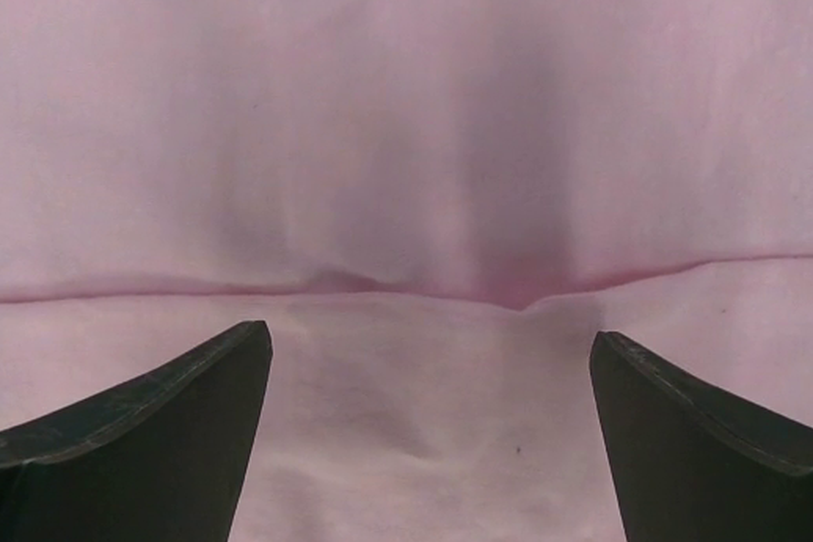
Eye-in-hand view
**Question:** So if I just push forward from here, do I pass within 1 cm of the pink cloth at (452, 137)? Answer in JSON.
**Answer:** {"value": false}

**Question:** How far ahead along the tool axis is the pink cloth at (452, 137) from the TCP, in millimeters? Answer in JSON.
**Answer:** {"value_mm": 49}

